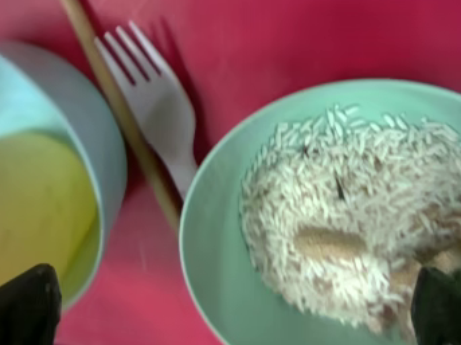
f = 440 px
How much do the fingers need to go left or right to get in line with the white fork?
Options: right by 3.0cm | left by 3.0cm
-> left by 3.0cm
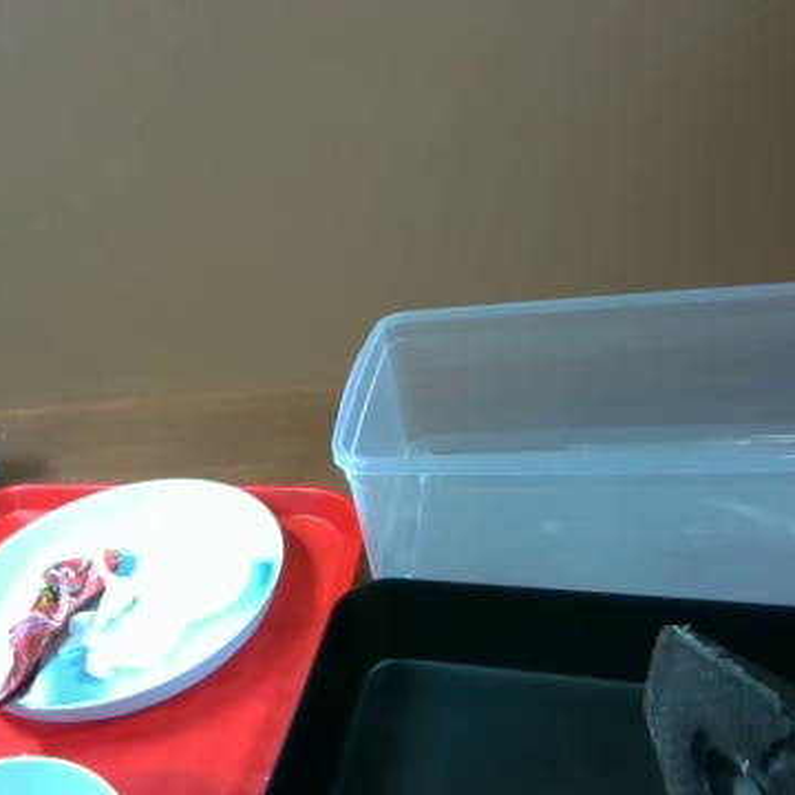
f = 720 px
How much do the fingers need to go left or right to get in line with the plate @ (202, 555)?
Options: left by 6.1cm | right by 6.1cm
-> left by 6.1cm
